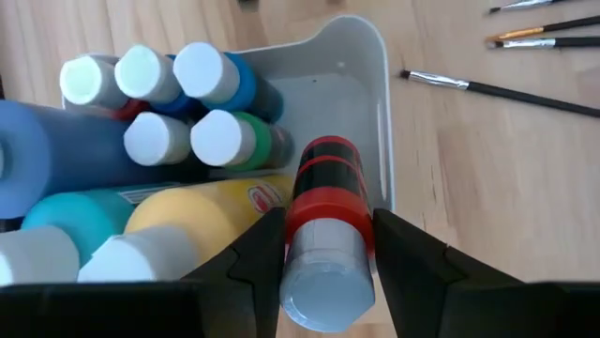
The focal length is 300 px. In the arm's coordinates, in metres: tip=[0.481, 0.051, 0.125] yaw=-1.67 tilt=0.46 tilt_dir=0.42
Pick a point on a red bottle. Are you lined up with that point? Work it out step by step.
Red bottle: pixel (323, 203)
Spot straight below the gripper: (330, 224)
Error right in the image ≈ 0.000 m
Error up in the image ≈ 0.008 m
Image right, in the arm's axes = (cos(yaw), sin(yaw)) = (cos(-1.67), sin(-1.67)) = (-0.099, -0.995)
Image up, in the arm's axes = (-sin(yaw), cos(yaw)) = (0.995, -0.099)
Move = error right · image right + error up · image up = 0.000 · (-0.099, -0.995) + 0.008 · (0.995, -0.099) = (0.008, -0.001) m
Target = tip + move = (0.481, 0.051) + (0.008, -0.001) = (0.489, 0.050) m
Distance to move = √(0.008² + (-0.001)²) = 0.008 m
Lined up (within 0.02 m)? 0.008 < 0.02, so yes
